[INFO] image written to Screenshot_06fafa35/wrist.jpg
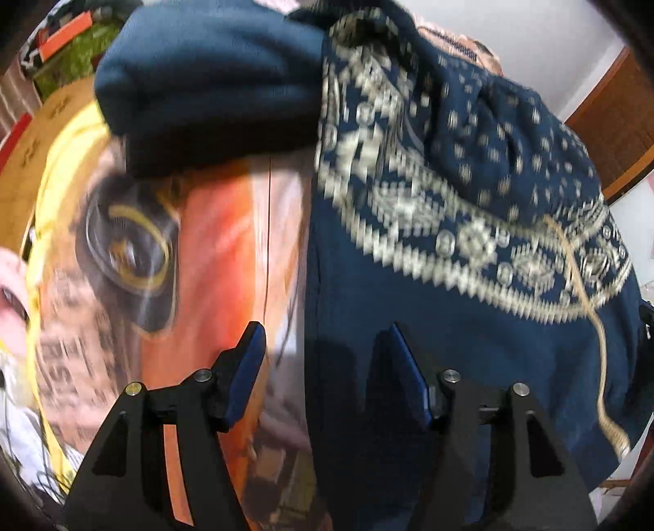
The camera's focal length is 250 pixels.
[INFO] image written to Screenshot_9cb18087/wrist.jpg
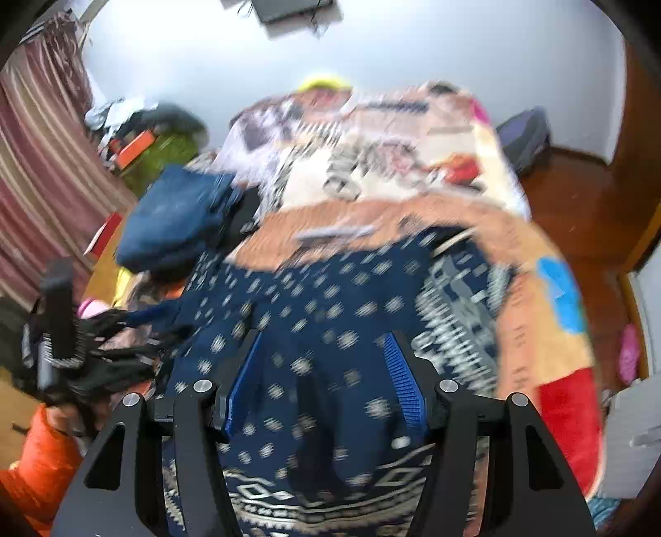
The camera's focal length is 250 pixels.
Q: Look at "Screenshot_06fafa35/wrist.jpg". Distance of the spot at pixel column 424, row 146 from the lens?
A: 15.3cm.
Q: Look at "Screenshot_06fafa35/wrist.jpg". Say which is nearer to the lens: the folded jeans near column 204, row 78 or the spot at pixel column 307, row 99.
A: The folded jeans near column 204, row 78.
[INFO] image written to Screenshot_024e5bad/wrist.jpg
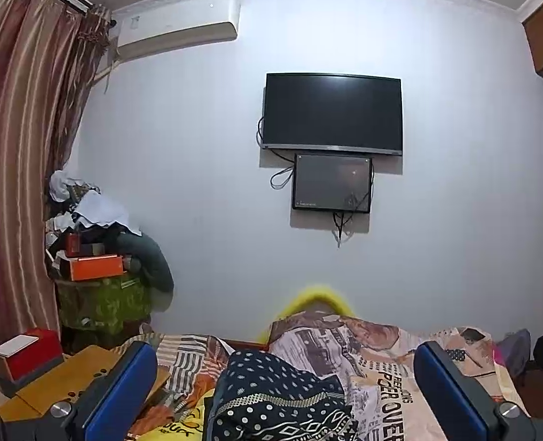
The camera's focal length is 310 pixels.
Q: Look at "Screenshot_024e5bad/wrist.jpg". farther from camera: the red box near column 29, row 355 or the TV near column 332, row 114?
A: The TV.
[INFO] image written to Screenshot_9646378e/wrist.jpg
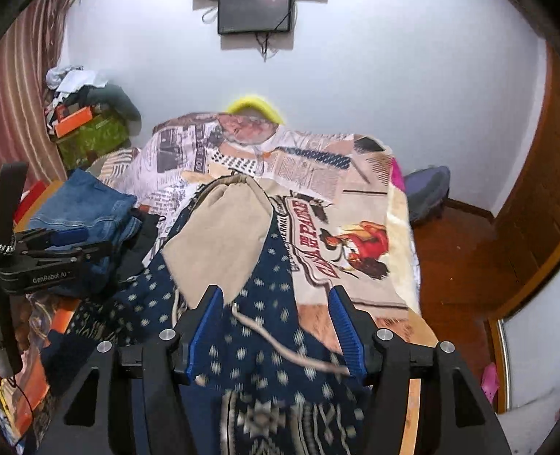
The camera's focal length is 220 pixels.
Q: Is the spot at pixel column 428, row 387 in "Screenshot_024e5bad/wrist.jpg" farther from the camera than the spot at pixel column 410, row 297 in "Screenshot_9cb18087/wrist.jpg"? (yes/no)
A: No.
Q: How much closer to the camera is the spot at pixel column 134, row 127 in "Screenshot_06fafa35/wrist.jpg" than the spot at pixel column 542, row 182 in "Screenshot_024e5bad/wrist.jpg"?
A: 126.0cm.
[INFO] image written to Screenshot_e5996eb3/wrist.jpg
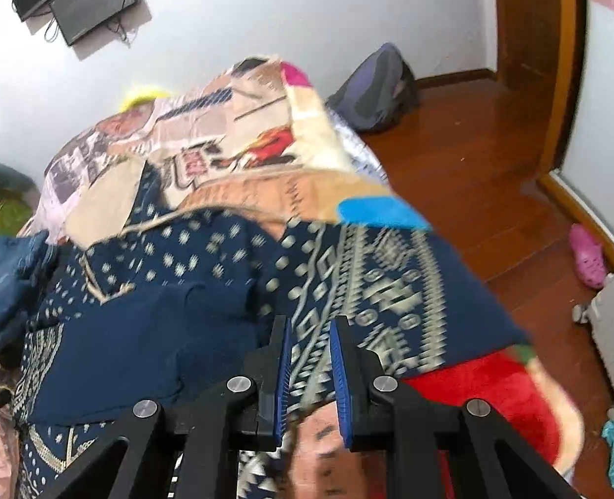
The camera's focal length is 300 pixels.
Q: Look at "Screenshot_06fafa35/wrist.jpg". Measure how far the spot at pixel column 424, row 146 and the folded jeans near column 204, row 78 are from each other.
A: 15.1cm.
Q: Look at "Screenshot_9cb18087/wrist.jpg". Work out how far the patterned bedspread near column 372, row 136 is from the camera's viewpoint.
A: 56.2cm.
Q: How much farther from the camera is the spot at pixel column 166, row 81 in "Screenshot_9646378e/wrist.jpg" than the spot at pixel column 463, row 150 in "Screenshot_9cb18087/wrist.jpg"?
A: 62.0cm.
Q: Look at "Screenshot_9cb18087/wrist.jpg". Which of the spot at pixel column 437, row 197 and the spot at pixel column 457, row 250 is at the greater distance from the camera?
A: The spot at pixel column 437, row 197.
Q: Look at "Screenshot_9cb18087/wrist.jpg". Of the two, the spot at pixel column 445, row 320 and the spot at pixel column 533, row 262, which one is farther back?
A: The spot at pixel column 533, row 262.
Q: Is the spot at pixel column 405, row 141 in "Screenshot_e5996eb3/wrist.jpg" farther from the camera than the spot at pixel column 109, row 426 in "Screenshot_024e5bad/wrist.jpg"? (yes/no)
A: Yes.
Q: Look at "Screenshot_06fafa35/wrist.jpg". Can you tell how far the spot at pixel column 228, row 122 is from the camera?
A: 14.6cm.
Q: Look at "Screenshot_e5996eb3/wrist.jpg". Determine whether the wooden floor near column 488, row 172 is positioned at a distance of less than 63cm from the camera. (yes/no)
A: No.
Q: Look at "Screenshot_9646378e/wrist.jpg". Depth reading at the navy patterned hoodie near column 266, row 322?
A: 21.4cm.
